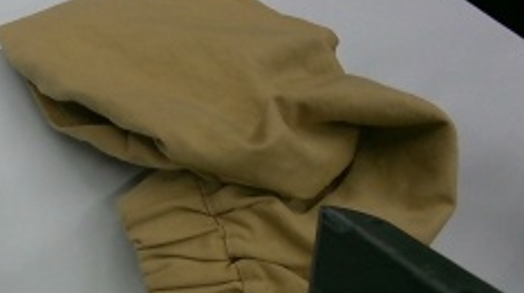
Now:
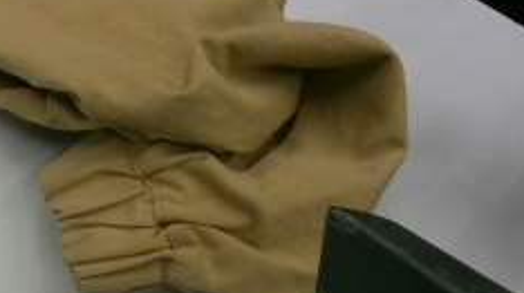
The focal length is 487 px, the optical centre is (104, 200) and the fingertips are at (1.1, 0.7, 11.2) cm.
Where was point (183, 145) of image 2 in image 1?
[253, 189]
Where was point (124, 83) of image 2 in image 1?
[205, 133]
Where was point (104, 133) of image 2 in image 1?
[180, 172]
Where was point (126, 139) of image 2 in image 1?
[200, 179]
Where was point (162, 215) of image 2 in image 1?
[233, 251]
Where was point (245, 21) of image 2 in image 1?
[301, 64]
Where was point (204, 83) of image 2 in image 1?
[279, 140]
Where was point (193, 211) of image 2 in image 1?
[261, 249]
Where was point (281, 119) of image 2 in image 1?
[340, 169]
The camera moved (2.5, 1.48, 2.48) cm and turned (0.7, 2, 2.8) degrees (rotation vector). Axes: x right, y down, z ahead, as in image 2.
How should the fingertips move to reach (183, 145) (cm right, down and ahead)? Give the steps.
Same point in image 1: (253, 189)
Lens distortion: small
Corrected for the turn = (253, 189) rotated by (-0.7, -2, -2.8) degrees = (234, 188)
Disparity in x = 234 - 183 = 51 px
Pixels from centre = 234 - 104 = 130 px
Depth = (focal length * move right - pixels from centre * move ahead) / disparity = (487 * 2.5 - 130 * 2.48) / 51 = (1217.5 - 322.4) / 51 = 895.1 / 51 = 17.6 cm
Right of the camera = (x - centre x) * depth / focal length = (183 - 104) * 17.6 / 487 = 2.9 cm
Down from the camera = (y - centre y) * depth / focal length = (145 - 200) * 17.6 / 487 = -2.0 cm
Offset = (right, down, depth) - fingertips = (2.9, -2.0, 17.6) - (1.1, 0.7, 11.2) = (1.8, -2.7, 6.4) cm
Between the fingers? no
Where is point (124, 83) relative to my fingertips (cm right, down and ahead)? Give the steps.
Same point in image 1: (205, 133)
Lens distortion: small
Corrected for the turn = (205, 133) rotated by (-0.7, -2, -2.8) degrees = (184, 135)
Disparity in x = 184 - 124 = 60 px
Pixels from centre = 184 - 104 = 80 px
Depth = (focal length * move right - pixels from centre * move ahead) / disparity = (487 * 2.5 - 80 * 2.48) / 60 = (1217.5 - 198.4) / 60 = 1019.1 / 60 = 17.0 cm
Right of the camera = (x - centre x) * depth / focal length = (124 - 104) * 17.0 / 487 = 0.7 cm
Down from the camera = (y - centre y) * depth / focal length = (83 - 200) * 17.0 / 487 = -4.1 cm
Offset = (right, down, depth) - fingertips = (0.7, -4.1, 17.0) - (1.1, 0.7, 11.2) = (-0.4, -4.8, 5.8) cm
Between the fingers? no
